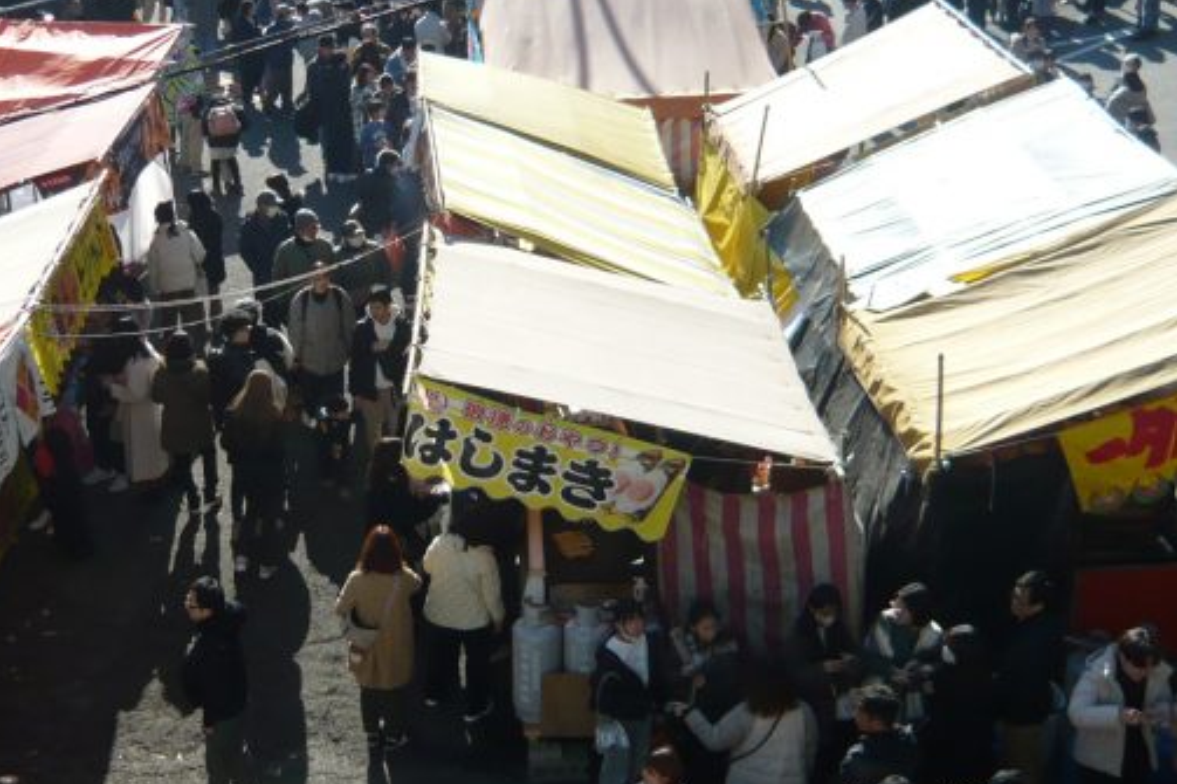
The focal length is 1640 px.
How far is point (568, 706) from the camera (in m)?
7.742
